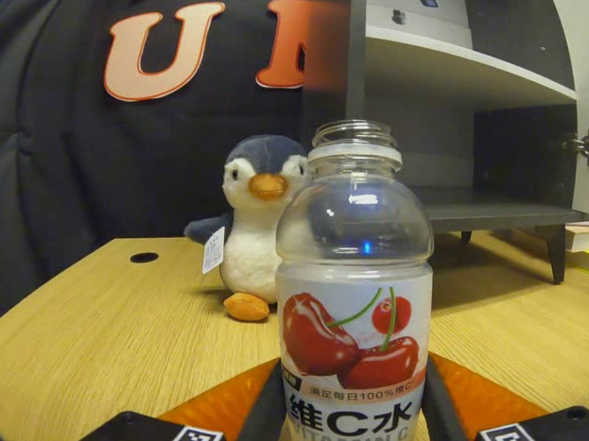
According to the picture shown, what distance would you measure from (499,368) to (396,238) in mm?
235

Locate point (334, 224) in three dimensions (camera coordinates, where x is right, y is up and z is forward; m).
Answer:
(0.013, -0.001, 0.098)

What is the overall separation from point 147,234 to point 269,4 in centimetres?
72.8

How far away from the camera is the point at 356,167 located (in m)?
0.106

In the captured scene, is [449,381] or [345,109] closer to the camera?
[449,381]

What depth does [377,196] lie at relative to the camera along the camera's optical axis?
9.9 cm

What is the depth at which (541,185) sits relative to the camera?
356 mm

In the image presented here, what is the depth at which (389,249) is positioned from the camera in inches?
3.73

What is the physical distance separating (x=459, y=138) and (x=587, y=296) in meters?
0.408

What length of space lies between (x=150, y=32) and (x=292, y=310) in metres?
0.851

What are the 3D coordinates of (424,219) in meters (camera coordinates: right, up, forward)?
(0.048, 0.000, 0.103)

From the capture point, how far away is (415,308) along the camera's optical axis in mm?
92

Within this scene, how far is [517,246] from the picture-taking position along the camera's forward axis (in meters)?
0.520

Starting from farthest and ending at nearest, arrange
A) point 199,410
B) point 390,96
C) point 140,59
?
point 140,59
point 390,96
point 199,410

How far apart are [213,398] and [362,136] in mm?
129

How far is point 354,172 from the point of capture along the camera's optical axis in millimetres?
107

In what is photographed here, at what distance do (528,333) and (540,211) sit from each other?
0.176 meters

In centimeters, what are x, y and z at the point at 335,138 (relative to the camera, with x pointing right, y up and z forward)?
(1.5, 3.6, 11.1)

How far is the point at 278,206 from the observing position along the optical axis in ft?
1.063

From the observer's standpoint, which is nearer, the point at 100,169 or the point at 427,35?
the point at 427,35

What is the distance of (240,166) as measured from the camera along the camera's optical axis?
0.306 metres

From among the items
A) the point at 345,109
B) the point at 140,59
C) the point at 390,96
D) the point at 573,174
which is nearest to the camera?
the point at 345,109
